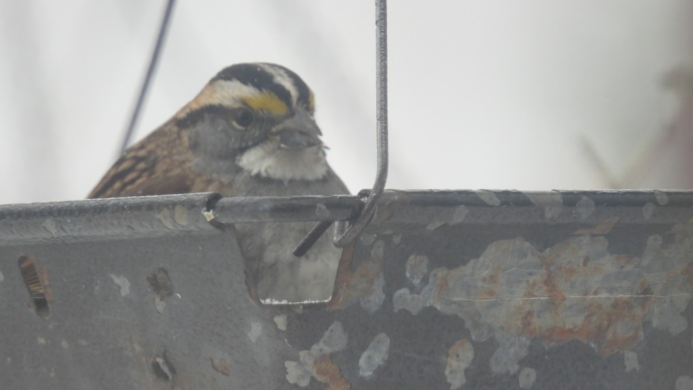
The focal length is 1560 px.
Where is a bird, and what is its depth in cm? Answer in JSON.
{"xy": [244, 162], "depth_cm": 38.1}
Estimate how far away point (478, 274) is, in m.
0.268
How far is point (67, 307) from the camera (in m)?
0.277
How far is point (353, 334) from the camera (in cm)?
26.5
